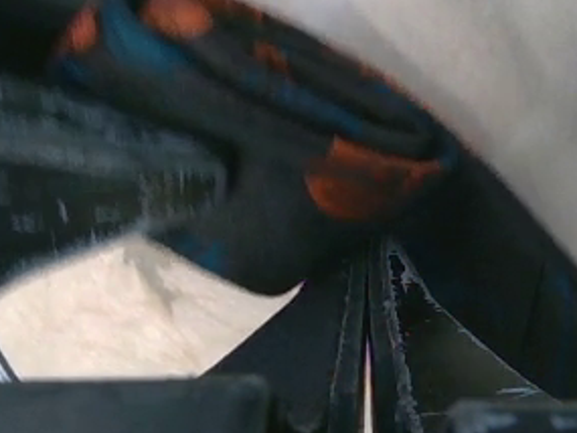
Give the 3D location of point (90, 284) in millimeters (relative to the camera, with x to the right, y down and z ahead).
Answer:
(-53, 18, 222)

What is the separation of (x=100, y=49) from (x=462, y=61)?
0.077m

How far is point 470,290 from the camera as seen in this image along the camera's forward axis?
0.483ft

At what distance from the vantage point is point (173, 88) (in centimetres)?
9.6

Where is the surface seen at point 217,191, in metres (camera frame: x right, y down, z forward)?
(-0.009, -0.004, 0.111)

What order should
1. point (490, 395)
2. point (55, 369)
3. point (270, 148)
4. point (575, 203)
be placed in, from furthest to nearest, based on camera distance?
1. point (55, 369)
2. point (575, 203)
3. point (270, 148)
4. point (490, 395)

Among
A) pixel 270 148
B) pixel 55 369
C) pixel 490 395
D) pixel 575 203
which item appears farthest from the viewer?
pixel 55 369

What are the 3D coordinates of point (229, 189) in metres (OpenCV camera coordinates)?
(-0.008, -0.004, 0.112)

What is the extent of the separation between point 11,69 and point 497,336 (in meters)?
0.094

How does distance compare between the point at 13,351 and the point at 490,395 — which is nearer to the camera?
the point at 490,395

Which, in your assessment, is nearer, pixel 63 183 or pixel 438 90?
pixel 63 183

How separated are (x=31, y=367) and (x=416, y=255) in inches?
5.58

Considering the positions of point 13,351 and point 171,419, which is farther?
point 13,351

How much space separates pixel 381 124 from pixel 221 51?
2.9 cm

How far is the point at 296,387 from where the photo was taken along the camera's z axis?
79 mm

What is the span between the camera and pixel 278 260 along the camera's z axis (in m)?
0.123

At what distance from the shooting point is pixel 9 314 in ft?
0.806

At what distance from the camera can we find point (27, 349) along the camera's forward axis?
0.244 metres

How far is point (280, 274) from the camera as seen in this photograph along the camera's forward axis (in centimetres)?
12.6

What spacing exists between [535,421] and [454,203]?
4.63 inches

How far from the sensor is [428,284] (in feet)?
0.489

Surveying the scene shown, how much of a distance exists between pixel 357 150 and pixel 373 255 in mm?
26

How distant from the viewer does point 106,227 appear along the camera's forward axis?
4.18 inches
